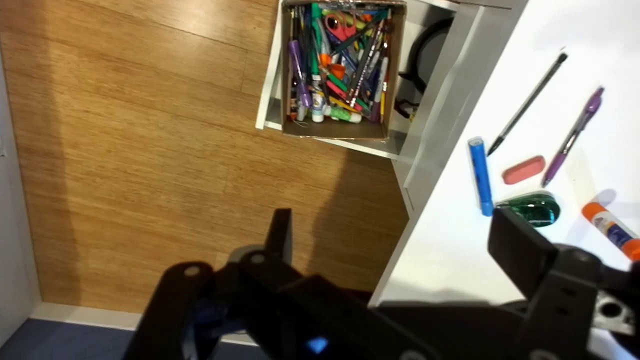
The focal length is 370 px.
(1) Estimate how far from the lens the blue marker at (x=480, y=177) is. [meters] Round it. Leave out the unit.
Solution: 0.50
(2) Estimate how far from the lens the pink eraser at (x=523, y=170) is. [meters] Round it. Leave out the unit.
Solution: 0.50
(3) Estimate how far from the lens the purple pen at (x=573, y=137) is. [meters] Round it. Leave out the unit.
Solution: 0.48
